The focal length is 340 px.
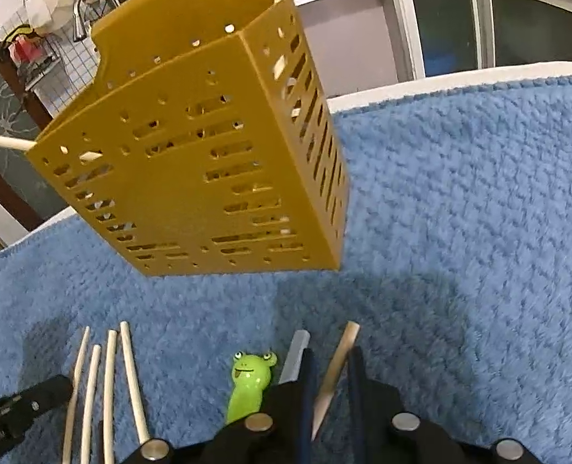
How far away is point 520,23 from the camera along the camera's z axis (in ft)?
2.303

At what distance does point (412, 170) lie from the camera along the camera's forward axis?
20.4 centimetres

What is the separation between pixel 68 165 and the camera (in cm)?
15.0

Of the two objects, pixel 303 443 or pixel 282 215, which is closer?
pixel 303 443

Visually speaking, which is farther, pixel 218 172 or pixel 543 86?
pixel 543 86

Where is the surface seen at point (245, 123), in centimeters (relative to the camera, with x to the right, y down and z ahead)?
(-1.5, -3.9, 11.9)

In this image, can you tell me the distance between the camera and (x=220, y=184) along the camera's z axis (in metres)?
0.145

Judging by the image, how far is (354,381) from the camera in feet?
0.305

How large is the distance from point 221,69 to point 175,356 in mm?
152

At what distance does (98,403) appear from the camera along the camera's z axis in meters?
0.177

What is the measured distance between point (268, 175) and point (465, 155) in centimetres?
14.0

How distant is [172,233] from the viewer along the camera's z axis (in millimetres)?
182

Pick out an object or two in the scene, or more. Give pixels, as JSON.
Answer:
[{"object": "tapered brown wooden chopstick", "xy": [337, 375]}]

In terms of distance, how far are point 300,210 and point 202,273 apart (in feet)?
0.306

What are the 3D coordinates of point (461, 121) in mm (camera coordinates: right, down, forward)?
(124, -84, 214)

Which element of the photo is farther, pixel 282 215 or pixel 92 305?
pixel 92 305

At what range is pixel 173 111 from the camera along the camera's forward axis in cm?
11.8

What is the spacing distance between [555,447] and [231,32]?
0.247 metres
